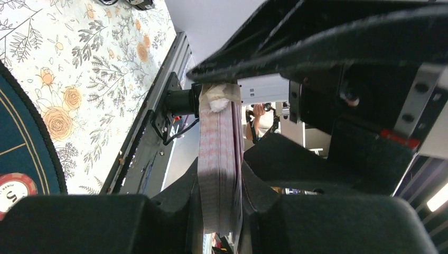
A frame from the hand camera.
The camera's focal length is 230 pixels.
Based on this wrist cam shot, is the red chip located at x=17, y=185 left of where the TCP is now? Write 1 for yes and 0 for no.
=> 1
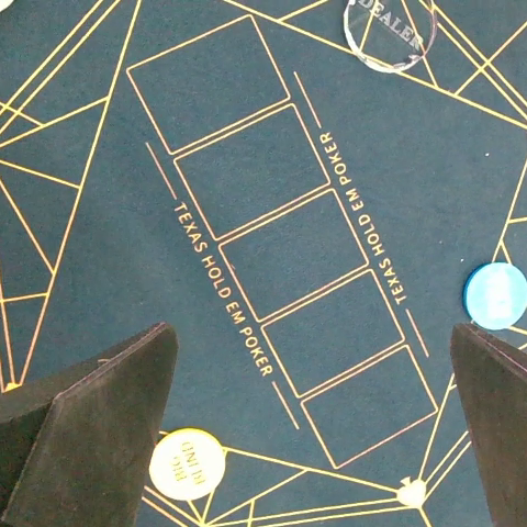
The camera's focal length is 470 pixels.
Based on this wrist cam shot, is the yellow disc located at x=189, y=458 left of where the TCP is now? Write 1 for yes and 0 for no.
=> 1
